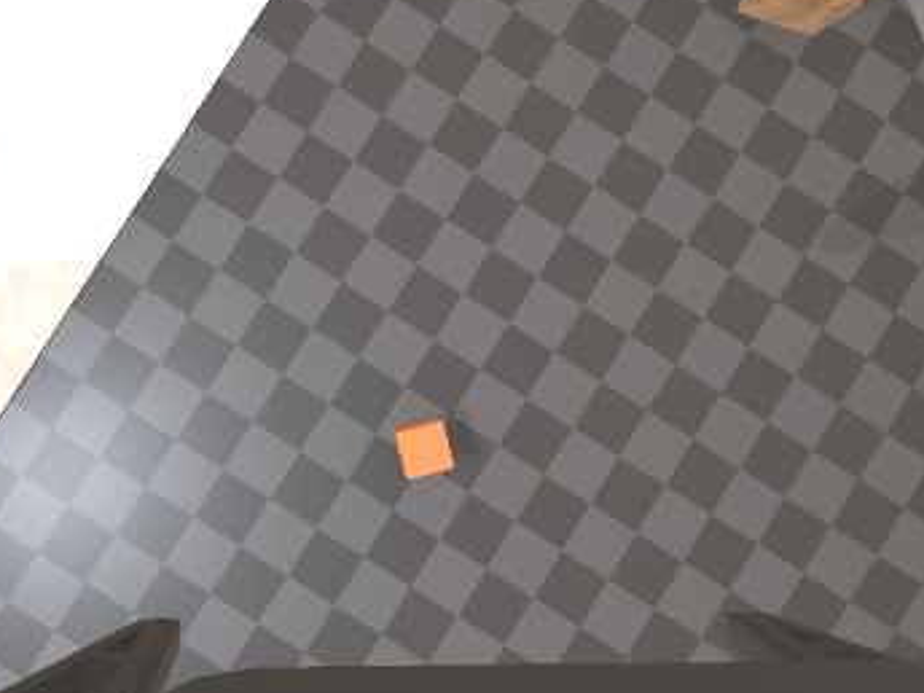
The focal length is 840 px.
[request] In this wrist-cam shot, is the point at (210, 509) on the left or the right side of the fingers?
[reply] Left, I think.
[request] How far does the hand have to reach forward to get level with the cube seen at (423, 447)?
[reply] Roughly 23.9 cm.
[request] In the direction the gripper is pointing, how far off is the point at (210, 509)?
[reply] 25.9 cm in the pointing direction.
